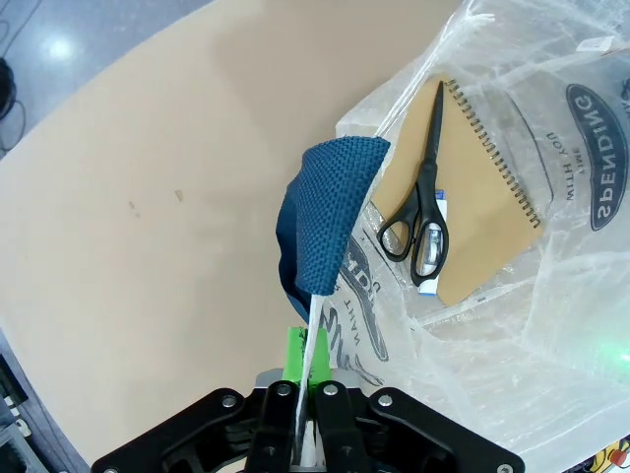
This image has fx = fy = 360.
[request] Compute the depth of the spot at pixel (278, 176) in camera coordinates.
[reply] Approximately 364 mm
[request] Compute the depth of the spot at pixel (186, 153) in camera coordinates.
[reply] Approximately 357 mm
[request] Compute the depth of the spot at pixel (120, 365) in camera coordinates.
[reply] Approximately 375 mm
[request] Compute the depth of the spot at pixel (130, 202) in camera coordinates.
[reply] Approximately 360 mm
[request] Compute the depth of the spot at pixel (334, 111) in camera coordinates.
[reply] Approximately 359 mm
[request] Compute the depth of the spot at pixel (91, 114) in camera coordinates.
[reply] Approximately 346 mm
